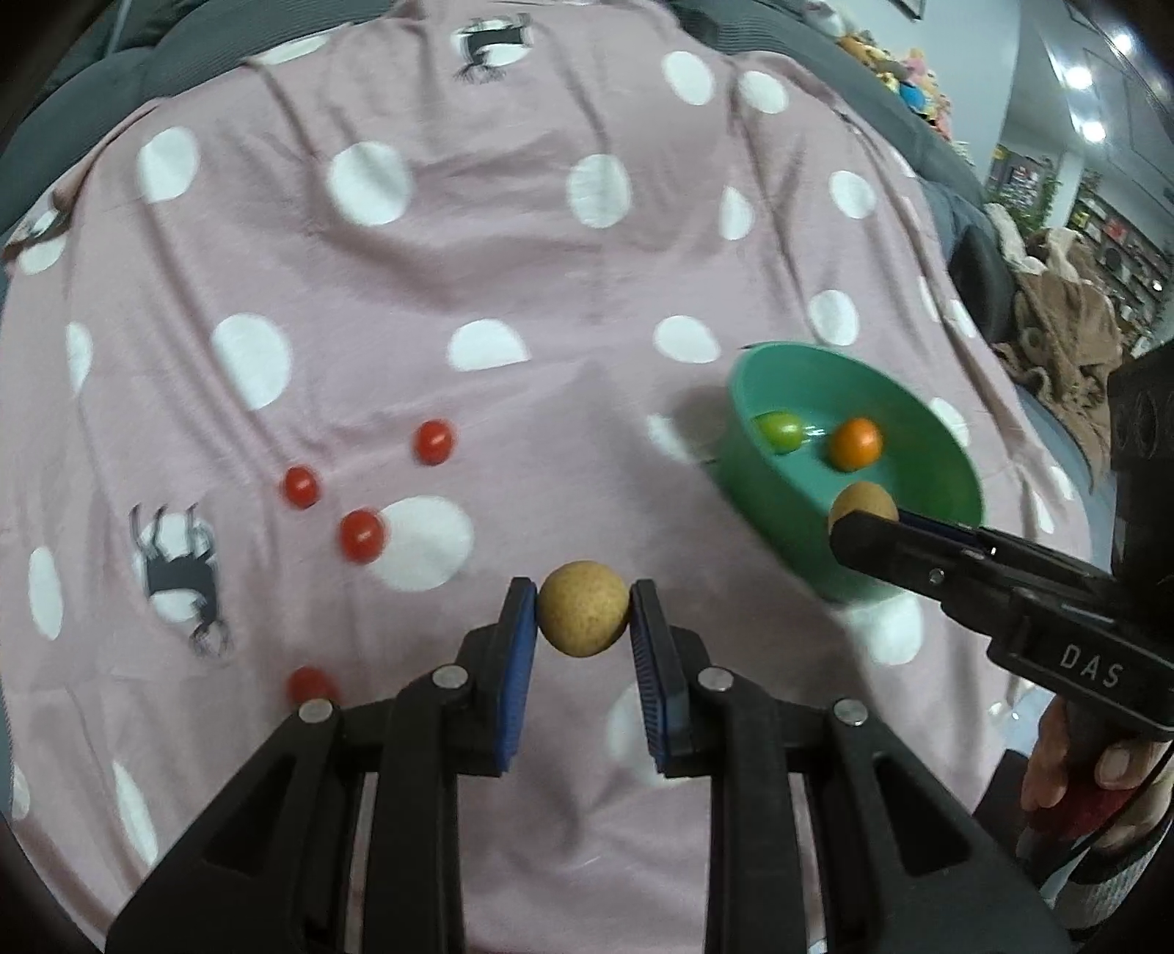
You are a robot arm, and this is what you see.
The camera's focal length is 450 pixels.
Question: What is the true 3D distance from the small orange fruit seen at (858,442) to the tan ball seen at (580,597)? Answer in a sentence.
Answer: The estimated distance from the tan ball seen at (580,597) to the small orange fruit seen at (858,442) is 29.8 cm.

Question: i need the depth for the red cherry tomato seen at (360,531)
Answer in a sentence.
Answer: The scene depth at the red cherry tomato seen at (360,531) is 23.3 cm.

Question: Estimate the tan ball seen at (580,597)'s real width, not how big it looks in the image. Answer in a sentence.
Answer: The physical width of the tan ball seen at (580,597) comes out to 2.3 cm.

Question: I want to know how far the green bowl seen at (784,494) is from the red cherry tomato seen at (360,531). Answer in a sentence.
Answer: distance from the green bowl seen at (784,494) to the red cherry tomato seen at (360,531) is roughly 23.0 cm

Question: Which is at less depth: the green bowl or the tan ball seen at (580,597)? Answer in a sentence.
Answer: Between the tan ball seen at (580,597) and the green bowl, the nearer to the camera turns out to be the tan ball.

